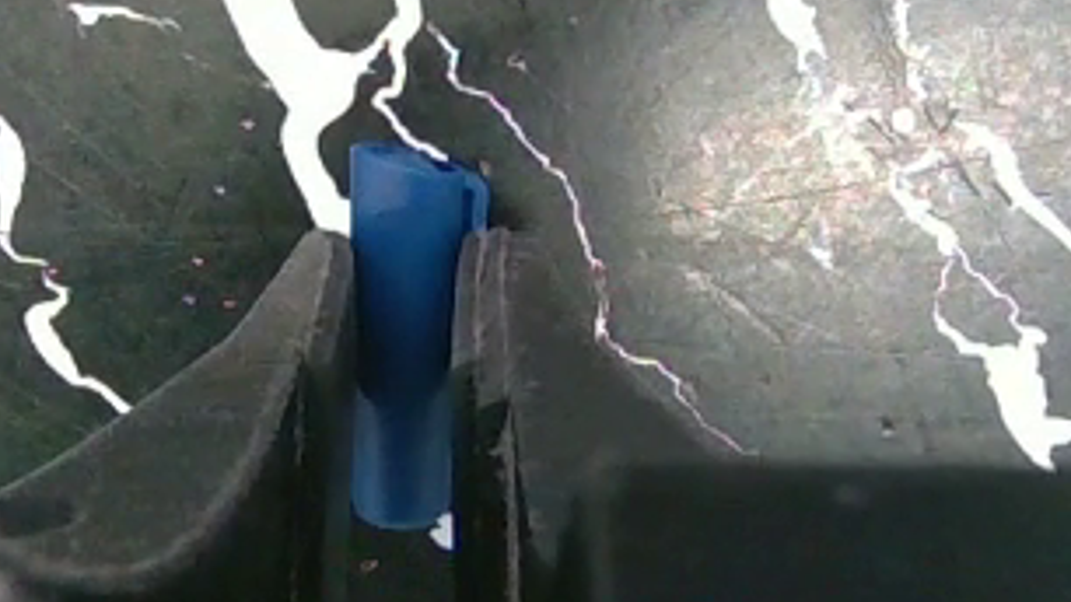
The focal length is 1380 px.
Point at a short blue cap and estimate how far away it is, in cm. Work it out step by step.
Pixel: (411, 194)
Edges: (418, 152), (418, 530)
Span in the image = 530 - 152 = 378 px
Real span ≈ 4.0 cm
Depth = focal length · real span / span in the image = 1380 · 4.0 / 378 = 14.6 cm
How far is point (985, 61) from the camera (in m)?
0.15
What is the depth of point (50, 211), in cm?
15.2
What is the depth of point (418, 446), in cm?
14.0
